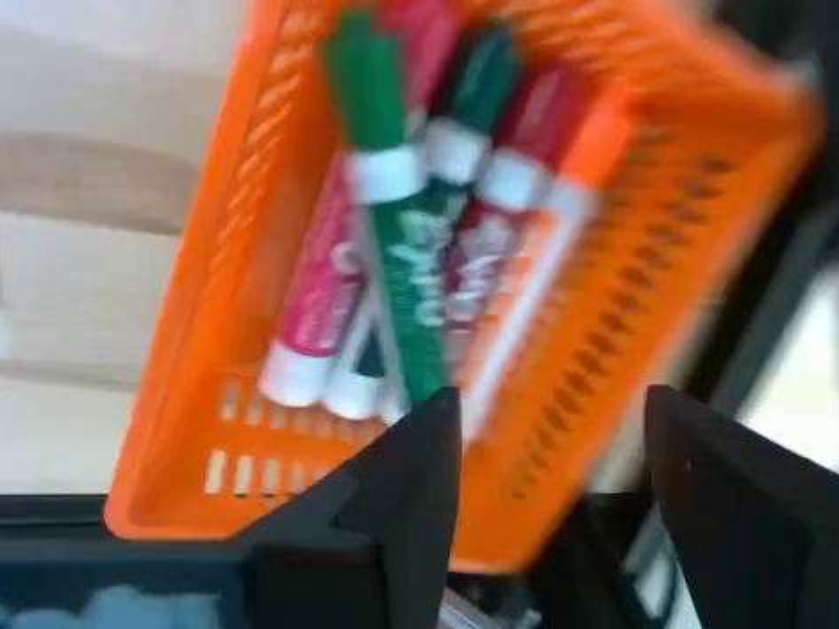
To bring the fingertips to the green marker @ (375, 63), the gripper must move 3.8 cm left, 6.2 cm up and 3.2 cm forward.
